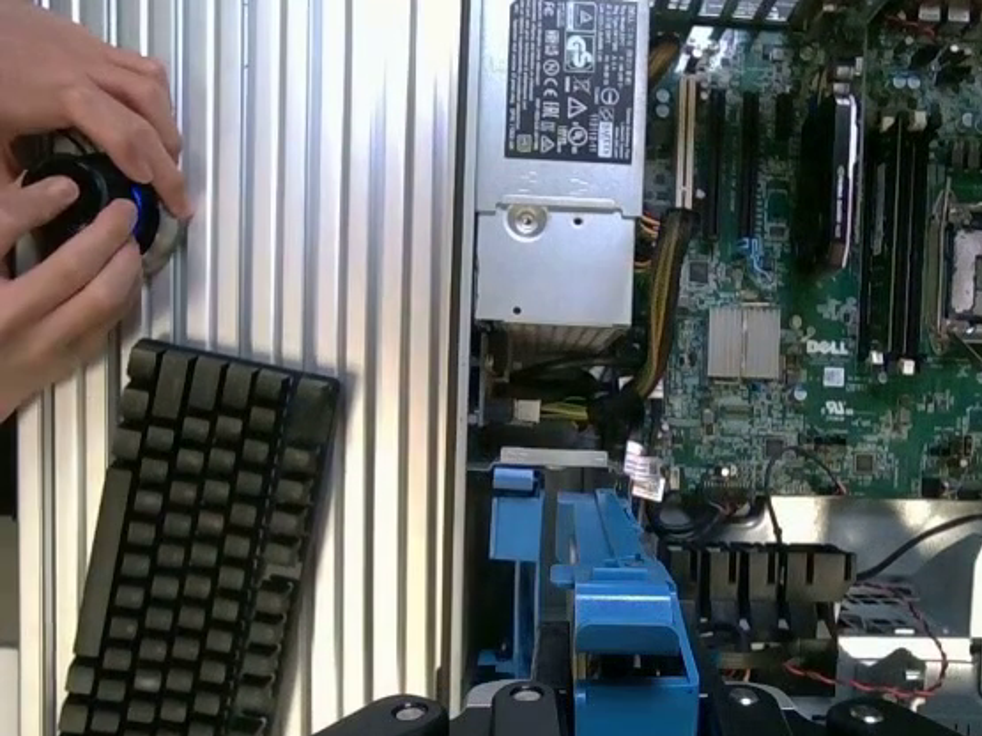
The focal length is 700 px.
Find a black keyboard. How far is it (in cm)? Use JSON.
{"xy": [202, 549], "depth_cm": 41.0}
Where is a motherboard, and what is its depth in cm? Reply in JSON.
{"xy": [906, 291], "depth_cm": 42.3}
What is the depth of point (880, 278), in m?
0.415
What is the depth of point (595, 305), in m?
0.280
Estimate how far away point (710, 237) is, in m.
0.422
